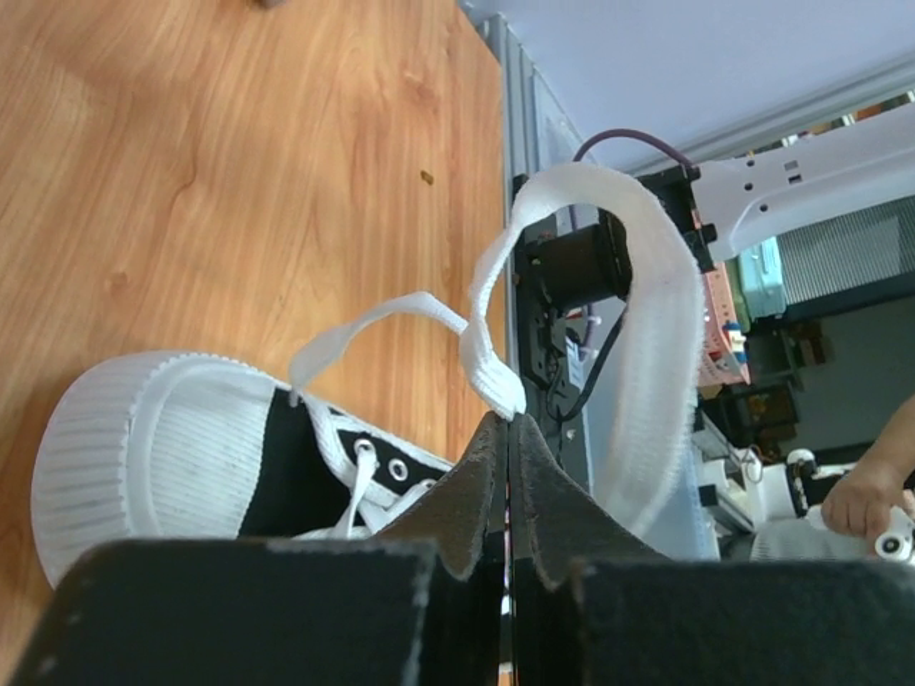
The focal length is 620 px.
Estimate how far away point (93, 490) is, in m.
0.154
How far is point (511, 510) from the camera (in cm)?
9.0
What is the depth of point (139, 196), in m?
0.224
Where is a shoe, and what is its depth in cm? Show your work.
Position in the image: (185, 453)
Endpoints: (33, 479), (373, 425)
Size in pixels = sqrt((373 - 33)^2 + (479 - 425)^2) = 344 px
Physical size: about 10.0 cm
Depth = focal length * physical size / size in pixels = 620 * 10.0 / 344 = 18.0 cm
